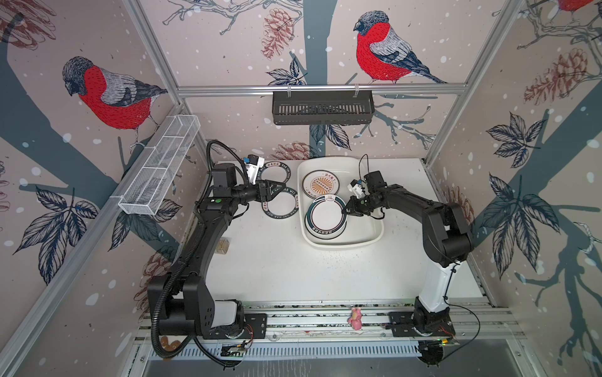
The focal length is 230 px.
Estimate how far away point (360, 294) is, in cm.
81.7
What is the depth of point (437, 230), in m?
0.526
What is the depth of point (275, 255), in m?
0.919
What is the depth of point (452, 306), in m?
0.642
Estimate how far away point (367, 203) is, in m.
0.845
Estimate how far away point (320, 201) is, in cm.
101.8
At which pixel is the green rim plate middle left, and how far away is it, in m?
(284, 205), 1.089 m
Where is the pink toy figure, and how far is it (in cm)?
(355, 319), 73.5 cm
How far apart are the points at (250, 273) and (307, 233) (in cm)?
27.7
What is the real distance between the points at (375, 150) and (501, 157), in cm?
55.2
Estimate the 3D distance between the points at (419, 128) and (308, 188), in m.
0.613
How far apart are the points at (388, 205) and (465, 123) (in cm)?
62.7
